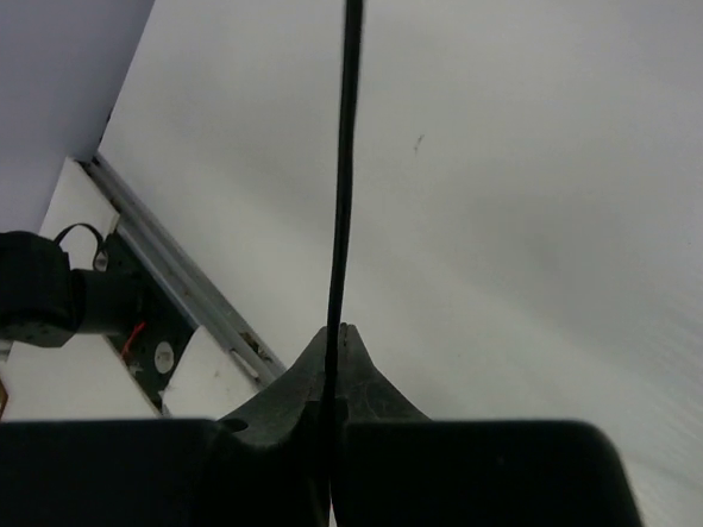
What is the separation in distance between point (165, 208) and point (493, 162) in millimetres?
340

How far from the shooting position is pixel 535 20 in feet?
0.869

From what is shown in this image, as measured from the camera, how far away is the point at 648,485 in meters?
0.204

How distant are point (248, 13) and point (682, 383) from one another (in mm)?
435

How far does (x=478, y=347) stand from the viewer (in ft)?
0.855

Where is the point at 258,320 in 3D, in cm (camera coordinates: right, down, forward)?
(-7.4, 4.5, 37.3)

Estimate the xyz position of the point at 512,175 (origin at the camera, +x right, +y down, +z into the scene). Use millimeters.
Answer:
(90, -49, 262)

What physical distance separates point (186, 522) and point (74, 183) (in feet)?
2.264

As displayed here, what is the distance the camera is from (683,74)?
218mm

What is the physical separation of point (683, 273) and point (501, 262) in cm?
8.4

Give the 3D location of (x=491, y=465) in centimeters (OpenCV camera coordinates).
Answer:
(0.9, 1.3, 3.1)

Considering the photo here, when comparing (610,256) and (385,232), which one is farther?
(385,232)

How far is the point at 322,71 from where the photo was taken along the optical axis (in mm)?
363

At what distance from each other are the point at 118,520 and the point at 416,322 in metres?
0.264

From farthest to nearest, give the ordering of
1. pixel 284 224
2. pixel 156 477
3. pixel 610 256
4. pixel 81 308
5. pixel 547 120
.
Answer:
pixel 81 308 → pixel 284 224 → pixel 547 120 → pixel 610 256 → pixel 156 477

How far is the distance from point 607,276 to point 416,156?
13.5 cm

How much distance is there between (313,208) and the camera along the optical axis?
1.155ft

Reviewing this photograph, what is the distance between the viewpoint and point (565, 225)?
241mm

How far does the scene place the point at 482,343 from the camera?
260 millimetres

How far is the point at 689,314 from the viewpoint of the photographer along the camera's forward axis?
204 millimetres

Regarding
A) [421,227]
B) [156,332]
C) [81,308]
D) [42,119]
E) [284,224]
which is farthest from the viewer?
[42,119]

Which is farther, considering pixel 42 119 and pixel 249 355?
pixel 42 119

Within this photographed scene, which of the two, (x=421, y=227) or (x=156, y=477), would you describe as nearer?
(x=156, y=477)
